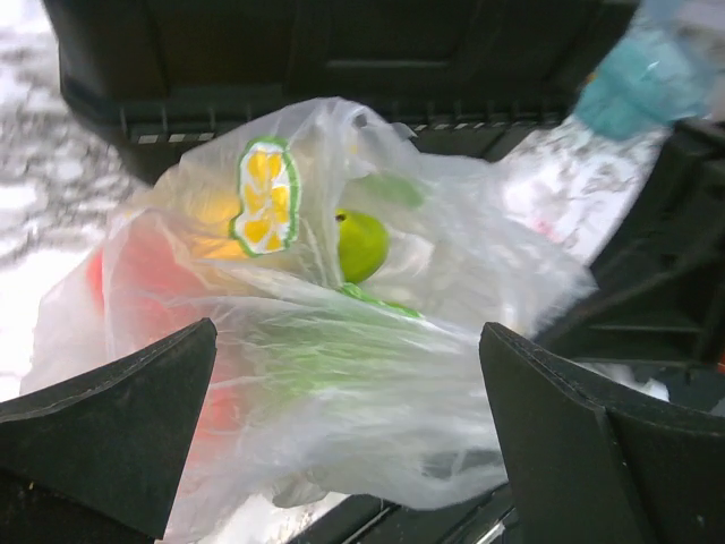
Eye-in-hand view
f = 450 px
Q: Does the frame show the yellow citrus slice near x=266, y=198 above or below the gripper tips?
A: Above
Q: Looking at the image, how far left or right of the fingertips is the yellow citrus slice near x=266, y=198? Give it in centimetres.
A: Left: 3.9 centimetres
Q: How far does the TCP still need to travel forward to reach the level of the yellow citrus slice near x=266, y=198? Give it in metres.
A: 0.077 metres
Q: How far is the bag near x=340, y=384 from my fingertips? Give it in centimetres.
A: 4.8 centimetres
